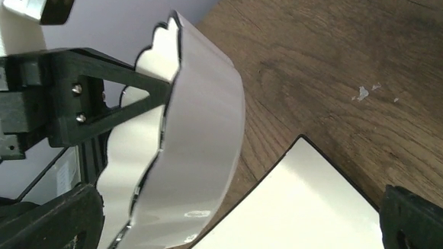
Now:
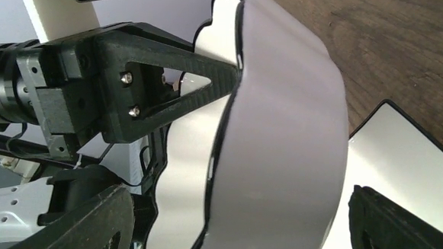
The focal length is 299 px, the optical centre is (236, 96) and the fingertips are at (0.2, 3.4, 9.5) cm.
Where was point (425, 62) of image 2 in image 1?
[329, 105]
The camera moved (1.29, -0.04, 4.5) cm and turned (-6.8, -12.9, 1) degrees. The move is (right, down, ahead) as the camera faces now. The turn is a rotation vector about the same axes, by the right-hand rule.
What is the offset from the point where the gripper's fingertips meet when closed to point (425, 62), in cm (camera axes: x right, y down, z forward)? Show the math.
Same point in image 1: (329, 105)
Lens distortion: small, but the shift is too small to rely on once the turn is undone
Depth by eye ≈ 24.2 cm
Right of the camera ≈ 15.6 cm
Down from the camera ≈ -2.8 cm
From the fingertips = (right, down, depth) - fingertips = (15.6, -2.8, 24.2) - (0.2, 3.4, 9.5) = (15.4, -6.2, 14.7) cm
Between the fingers? no
